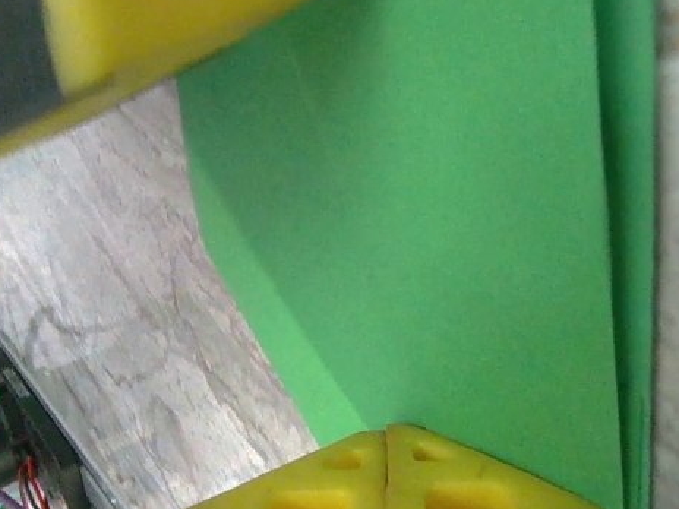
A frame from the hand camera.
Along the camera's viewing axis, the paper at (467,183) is 2.7 inches out.
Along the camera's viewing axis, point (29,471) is 15.0 inches out.
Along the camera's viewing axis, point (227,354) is 5.4 inches out.
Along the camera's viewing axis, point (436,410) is 3.3 inches out.
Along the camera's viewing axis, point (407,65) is 2.8 inches out.
